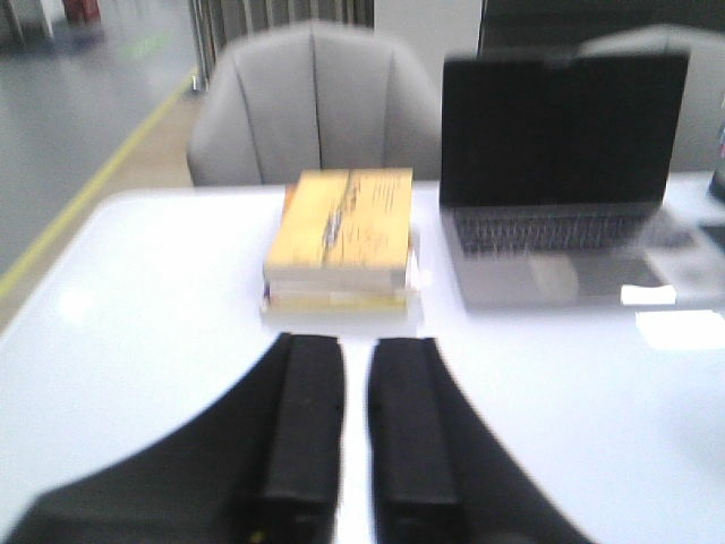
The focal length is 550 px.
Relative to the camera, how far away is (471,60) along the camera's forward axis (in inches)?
26.39

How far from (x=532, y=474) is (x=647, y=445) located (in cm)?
9.9

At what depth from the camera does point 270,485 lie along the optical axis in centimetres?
7.6

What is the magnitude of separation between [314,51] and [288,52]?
5.1cm

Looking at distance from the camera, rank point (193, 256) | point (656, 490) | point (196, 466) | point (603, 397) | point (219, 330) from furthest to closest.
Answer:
point (193, 256) > point (219, 330) > point (603, 397) > point (656, 490) > point (196, 466)

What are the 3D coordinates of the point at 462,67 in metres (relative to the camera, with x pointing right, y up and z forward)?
(0.120, 0.216, 0.673)

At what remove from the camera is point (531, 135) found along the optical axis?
709 millimetres

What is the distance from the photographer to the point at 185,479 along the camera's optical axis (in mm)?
69

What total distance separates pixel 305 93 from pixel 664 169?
62.3cm

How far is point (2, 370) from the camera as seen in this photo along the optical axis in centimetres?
53.0

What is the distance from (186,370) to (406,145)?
0.638 metres

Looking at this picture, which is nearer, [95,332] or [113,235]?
[95,332]

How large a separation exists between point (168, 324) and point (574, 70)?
55.4 cm

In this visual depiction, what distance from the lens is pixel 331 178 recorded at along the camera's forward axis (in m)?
0.718

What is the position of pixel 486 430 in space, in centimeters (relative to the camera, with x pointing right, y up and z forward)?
(1.9, -2.8, 8.6)

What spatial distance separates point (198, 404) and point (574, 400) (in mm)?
329

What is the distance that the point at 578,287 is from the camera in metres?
0.601

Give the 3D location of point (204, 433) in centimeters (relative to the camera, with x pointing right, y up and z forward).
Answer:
(-2.3, -2.7, 8.0)

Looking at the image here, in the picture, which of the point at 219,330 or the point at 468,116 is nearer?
the point at 219,330

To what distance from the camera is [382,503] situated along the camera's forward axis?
7.4 centimetres

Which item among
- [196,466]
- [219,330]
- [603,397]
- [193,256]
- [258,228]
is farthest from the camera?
[258,228]

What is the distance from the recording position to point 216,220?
0.753m

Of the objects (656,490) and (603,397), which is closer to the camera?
(656,490)
